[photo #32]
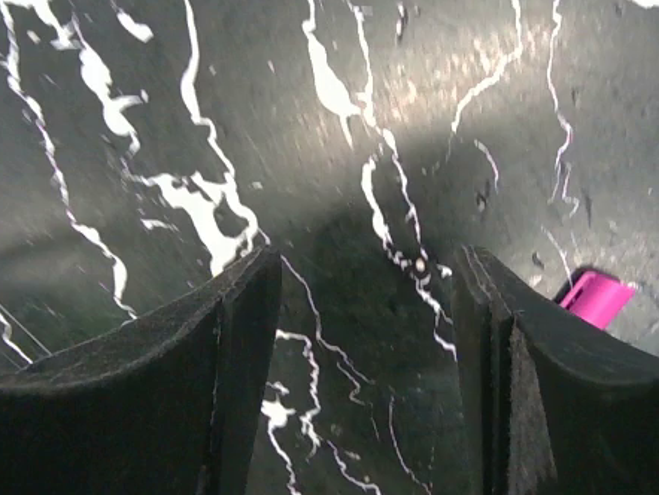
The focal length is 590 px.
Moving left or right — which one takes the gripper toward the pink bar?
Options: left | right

right

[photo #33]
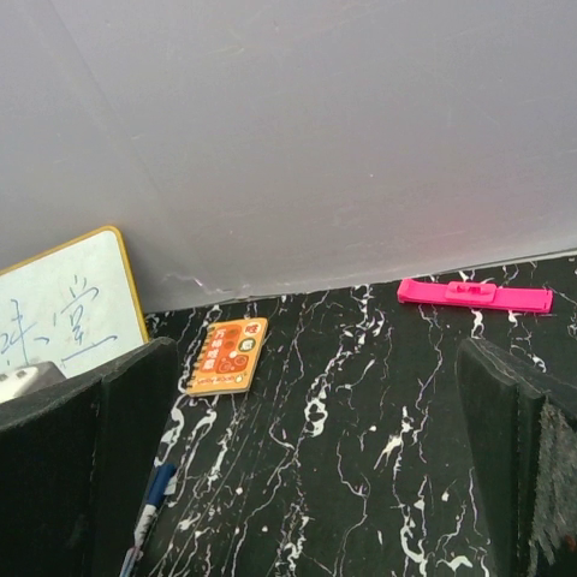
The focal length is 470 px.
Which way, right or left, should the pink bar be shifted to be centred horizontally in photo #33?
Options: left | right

left

